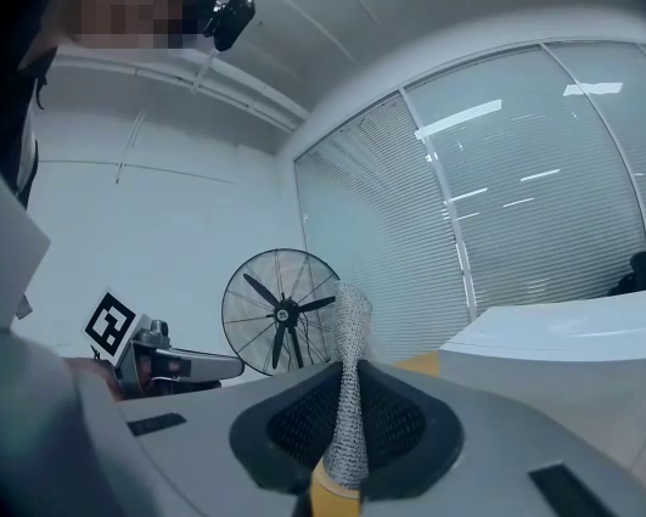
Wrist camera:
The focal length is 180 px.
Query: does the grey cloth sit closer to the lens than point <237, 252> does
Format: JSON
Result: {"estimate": true}
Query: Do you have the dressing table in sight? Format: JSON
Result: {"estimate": false}
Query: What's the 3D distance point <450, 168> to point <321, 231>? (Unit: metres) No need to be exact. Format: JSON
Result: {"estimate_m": 0.95}
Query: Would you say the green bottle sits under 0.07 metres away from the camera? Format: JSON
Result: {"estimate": null}
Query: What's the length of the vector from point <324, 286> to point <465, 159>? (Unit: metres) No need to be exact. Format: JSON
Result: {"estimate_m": 1.05}
